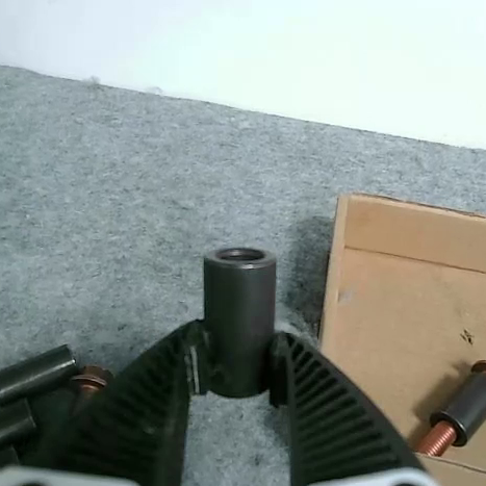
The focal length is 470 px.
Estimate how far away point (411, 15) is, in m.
0.379
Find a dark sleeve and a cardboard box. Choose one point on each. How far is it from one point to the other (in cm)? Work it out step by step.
Dark sleeve: at (238, 302), depth ≈ 12.0 cm
Cardboard box: at (459, 243), depth ≈ 29.3 cm
Offset across the image ≈ 13.0 cm
Depth offset = 29.3 − 12.0 = 17.3 cm
Straight-line distance = √(offset across the image² + depth offset²) = √(13.0² + 17.3²) = 21.6 cm
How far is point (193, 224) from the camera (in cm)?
31.7
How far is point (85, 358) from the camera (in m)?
0.233
